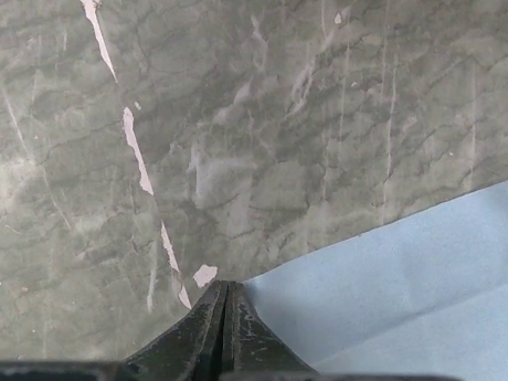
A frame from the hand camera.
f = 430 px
Is my end effector aligned on the light blue cloth located at x=447, y=292 inside 0.049 metres?
Answer:
no
How far in the gripper's pointing direction does the light blue cloth located at x=447, y=292 lie beyond the fingertips (metres)?
Answer:
0.011
